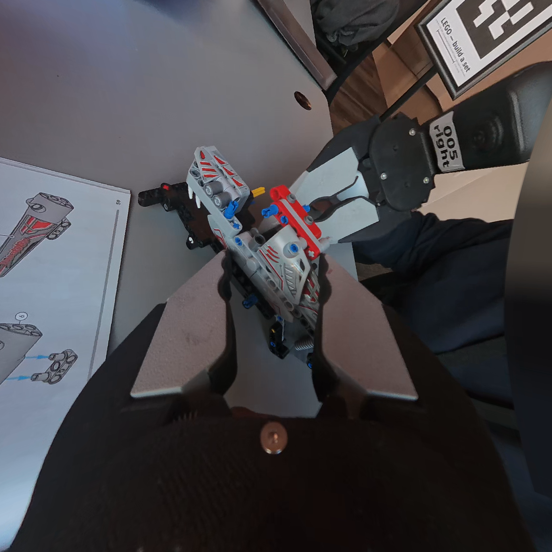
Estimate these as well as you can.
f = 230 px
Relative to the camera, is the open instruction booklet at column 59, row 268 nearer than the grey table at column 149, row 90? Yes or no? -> Yes
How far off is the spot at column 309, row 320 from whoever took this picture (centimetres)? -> 14.3 cm from the camera.
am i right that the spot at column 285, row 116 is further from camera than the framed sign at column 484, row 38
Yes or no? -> No
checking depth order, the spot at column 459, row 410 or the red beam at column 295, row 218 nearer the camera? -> That would be the spot at column 459, row 410.
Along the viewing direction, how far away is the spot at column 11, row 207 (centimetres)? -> Depth: 13.4 cm.
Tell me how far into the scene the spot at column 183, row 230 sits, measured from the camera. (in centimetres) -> Estimated at 18.9 cm.
